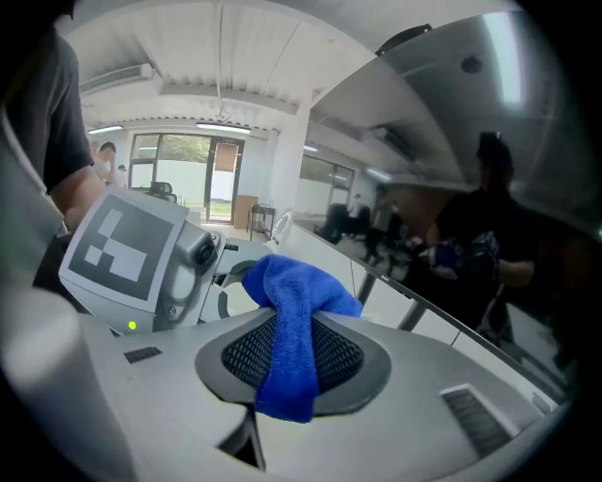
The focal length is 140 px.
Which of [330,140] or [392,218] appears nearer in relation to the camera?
[392,218]

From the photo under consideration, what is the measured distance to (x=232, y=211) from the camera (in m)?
3.529

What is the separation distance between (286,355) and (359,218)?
35.9cm

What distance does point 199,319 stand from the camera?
8.5cm

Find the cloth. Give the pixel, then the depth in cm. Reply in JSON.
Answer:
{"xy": [292, 330], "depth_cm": 8.9}

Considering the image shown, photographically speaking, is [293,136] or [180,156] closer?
[293,136]

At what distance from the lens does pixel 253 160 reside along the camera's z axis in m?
3.185

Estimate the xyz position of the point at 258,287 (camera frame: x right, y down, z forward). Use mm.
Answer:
(-36, 43, 119)

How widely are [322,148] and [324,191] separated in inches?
7.44

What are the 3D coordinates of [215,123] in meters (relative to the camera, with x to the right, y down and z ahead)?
(-1.558, -2.143, 1.986)

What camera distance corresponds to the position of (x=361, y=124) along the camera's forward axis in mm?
331

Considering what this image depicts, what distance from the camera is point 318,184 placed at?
551 millimetres

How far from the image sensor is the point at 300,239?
5.767 ft

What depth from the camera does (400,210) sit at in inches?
10.30

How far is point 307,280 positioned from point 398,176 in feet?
1.007

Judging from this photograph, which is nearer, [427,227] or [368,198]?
[427,227]

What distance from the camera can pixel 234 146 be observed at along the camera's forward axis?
2.985 metres

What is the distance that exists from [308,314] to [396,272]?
0.864 feet
